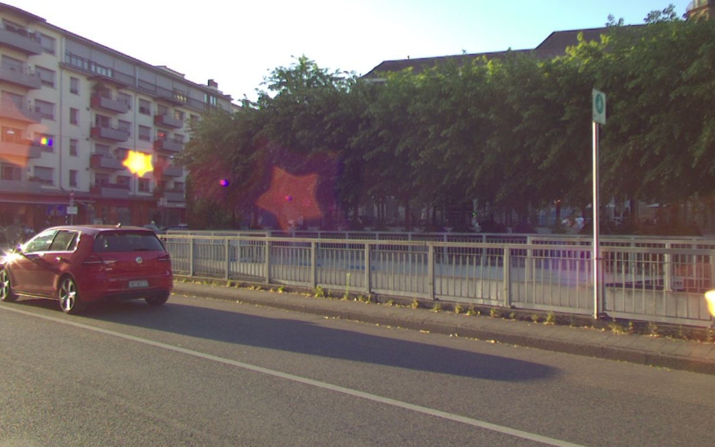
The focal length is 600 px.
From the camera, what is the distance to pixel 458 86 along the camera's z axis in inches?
873

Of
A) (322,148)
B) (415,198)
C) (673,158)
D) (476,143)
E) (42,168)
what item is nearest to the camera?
(673,158)

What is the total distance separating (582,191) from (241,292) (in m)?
12.1

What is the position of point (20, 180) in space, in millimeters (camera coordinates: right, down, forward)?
(-27985, -3507, 49448)

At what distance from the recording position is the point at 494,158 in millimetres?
20766

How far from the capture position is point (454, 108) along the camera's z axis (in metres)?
22.1

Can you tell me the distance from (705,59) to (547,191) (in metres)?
6.61

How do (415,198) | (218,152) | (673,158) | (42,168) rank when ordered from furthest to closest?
(42,168), (218,152), (415,198), (673,158)

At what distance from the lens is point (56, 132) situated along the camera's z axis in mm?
52839

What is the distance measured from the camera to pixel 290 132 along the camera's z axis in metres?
27.0

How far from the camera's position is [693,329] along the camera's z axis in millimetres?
10797

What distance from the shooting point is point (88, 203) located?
55604mm

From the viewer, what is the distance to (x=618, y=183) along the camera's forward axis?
18.2 m

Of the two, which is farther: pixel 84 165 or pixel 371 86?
pixel 84 165

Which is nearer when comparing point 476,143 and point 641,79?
point 641,79

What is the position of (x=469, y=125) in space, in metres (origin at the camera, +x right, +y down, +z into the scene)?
(4.08, -3.47, 21.69)

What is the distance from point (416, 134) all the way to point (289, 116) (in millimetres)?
6758

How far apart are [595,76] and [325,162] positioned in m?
11.7

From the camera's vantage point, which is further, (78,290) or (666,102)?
(666,102)

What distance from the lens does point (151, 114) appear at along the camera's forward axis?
6629 centimetres

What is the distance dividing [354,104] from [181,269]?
17889 millimetres

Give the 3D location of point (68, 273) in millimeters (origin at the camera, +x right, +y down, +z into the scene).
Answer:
(-4686, 783, 9686)

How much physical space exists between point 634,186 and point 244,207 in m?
17.1
